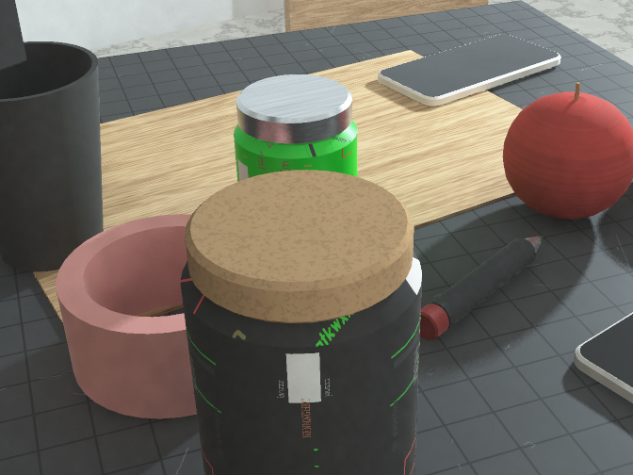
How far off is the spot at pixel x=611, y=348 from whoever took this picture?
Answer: 0.450 meters
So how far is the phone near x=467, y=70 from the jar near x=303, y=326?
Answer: 0.507 meters
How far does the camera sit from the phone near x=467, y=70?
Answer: 0.747 meters
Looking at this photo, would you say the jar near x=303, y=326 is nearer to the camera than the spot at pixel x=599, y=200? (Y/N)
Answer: Y
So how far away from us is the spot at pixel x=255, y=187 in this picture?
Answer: 0.323 meters
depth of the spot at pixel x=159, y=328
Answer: 0.405 meters
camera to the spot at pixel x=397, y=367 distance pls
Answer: 0.302 meters
